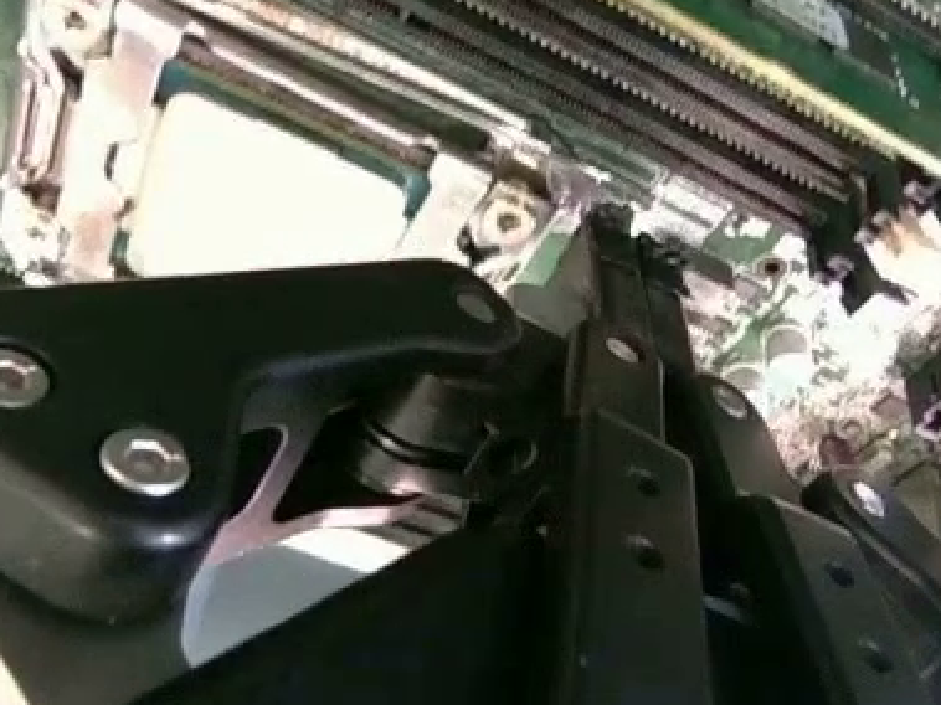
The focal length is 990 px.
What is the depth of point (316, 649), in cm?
6.8
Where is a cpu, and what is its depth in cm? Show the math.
Position in the image: (259, 187)
Opposite edges: (143, 176), (394, 247)
Size in pixels = √((394 - 143)² + (247 - 176)²) = 261 px
True size ≈ 4.1 cm
Distance = focal length · true size / size in pixels = 990 · 4.1 / 261 = 15.6 cm
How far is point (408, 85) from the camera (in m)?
0.145
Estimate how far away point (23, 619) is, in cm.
6.9
